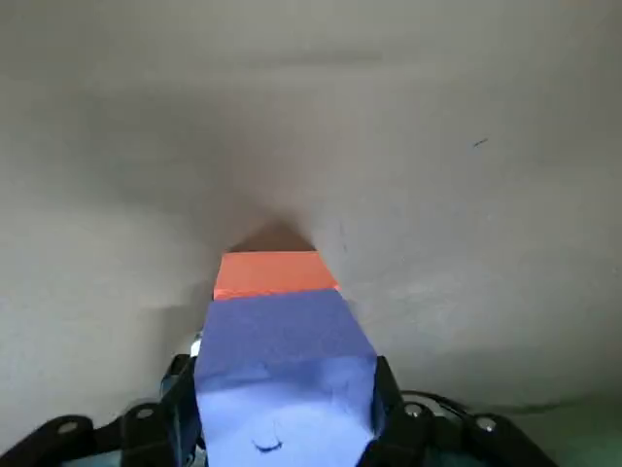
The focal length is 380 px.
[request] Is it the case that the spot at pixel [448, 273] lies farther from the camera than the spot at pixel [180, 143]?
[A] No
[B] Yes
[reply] [B] Yes
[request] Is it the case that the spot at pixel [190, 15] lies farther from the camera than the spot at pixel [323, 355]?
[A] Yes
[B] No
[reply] [A] Yes
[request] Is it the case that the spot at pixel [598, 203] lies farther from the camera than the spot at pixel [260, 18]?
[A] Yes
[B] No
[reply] [A] Yes
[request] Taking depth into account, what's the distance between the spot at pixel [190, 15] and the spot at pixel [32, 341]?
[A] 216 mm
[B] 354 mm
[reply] [A] 216 mm
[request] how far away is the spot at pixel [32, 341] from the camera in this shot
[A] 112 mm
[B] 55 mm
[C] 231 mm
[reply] [C] 231 mm
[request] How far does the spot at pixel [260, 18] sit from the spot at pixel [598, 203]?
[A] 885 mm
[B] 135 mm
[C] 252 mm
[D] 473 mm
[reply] [C] 252 mm
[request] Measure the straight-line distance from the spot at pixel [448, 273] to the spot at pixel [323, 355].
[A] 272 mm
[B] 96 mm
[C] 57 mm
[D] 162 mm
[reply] [D] 162 mm
